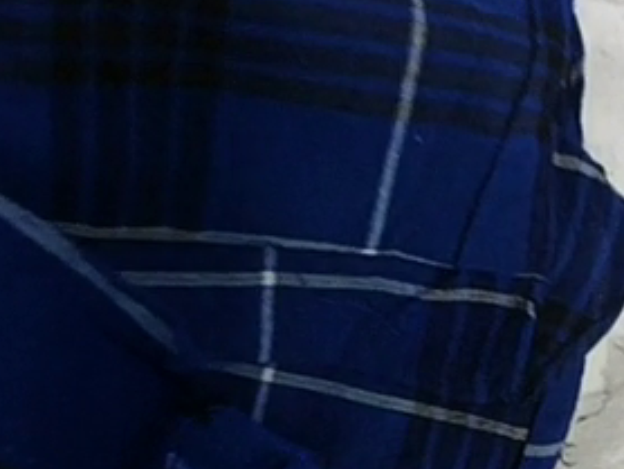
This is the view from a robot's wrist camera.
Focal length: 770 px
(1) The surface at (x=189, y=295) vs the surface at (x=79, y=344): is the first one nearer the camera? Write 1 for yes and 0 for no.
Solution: 0
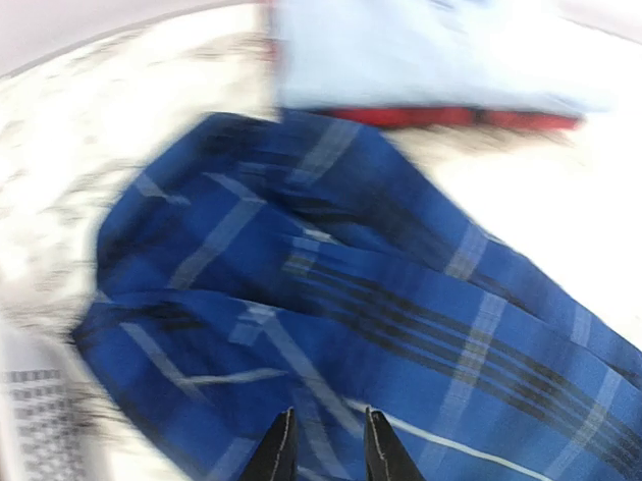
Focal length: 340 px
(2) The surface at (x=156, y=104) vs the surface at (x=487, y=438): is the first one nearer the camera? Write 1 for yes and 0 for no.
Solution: 0
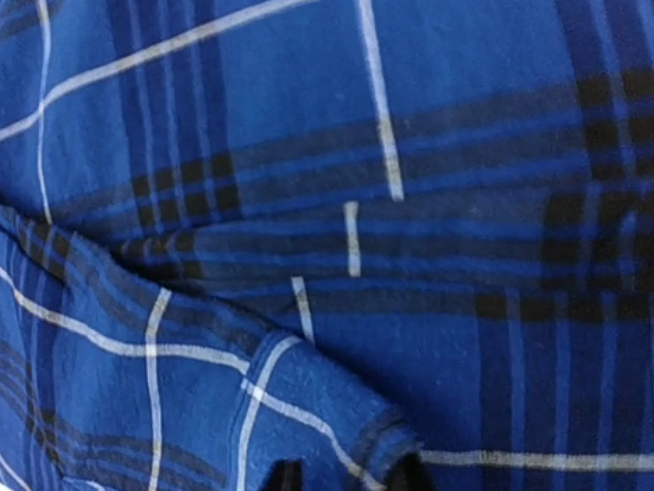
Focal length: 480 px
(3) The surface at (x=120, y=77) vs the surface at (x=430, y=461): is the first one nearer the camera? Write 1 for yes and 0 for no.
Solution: 0
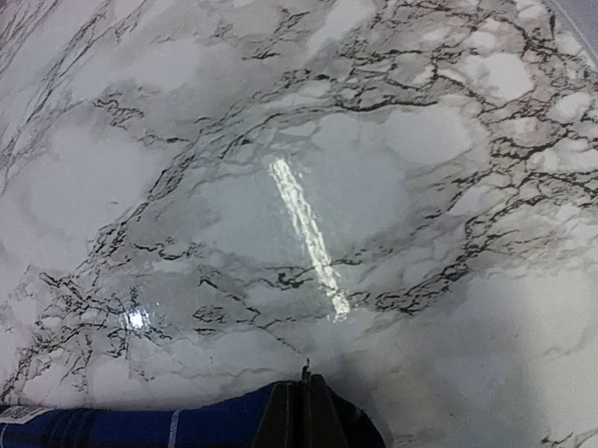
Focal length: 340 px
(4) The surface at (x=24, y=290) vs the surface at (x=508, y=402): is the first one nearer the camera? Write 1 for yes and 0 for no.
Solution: 0
